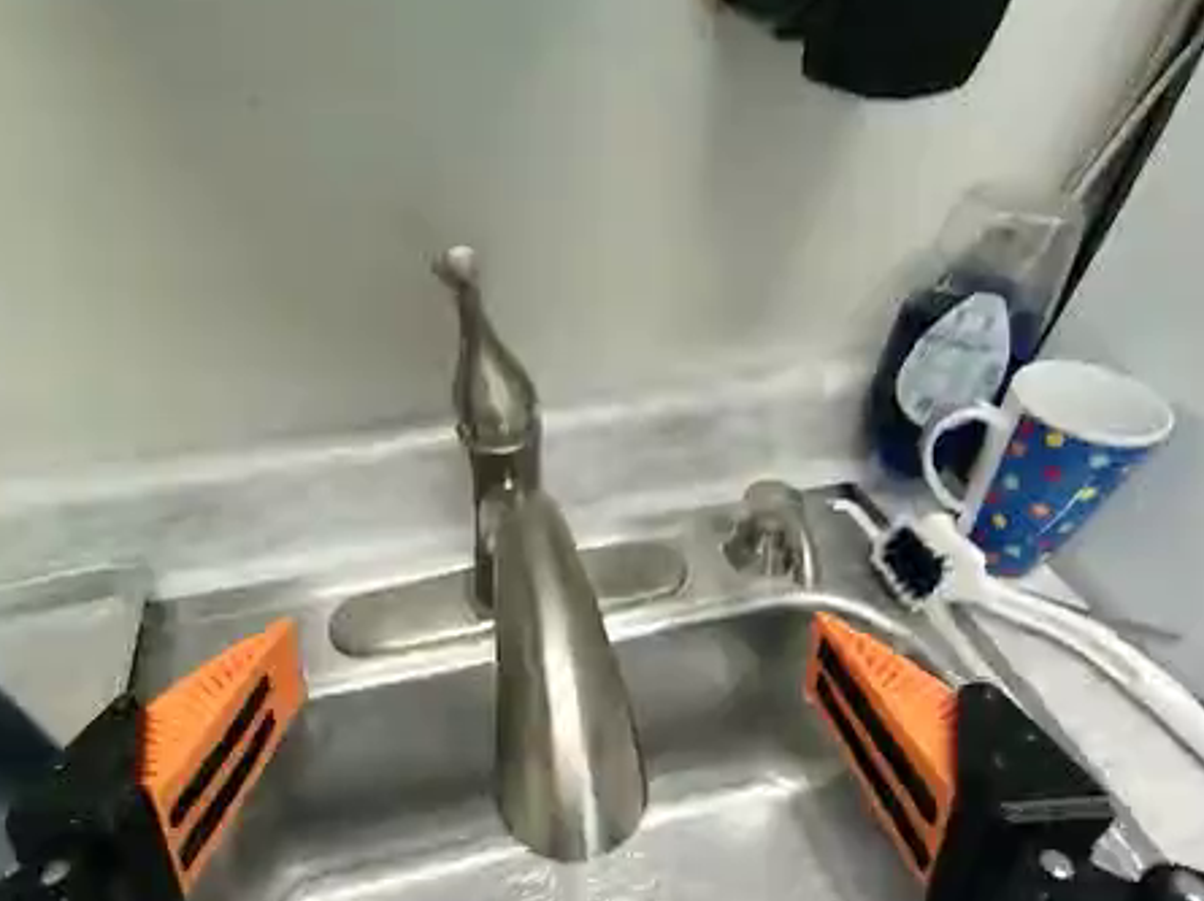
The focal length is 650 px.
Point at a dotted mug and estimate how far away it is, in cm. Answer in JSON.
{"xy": [1070, 472], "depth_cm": 40.8}
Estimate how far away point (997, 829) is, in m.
0.109
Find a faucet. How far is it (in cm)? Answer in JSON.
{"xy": [569, 772], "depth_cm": 19.9}
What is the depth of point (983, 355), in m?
0.445
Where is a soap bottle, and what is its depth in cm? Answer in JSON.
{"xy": [972, 323], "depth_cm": 43.6}
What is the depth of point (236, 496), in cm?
46.4
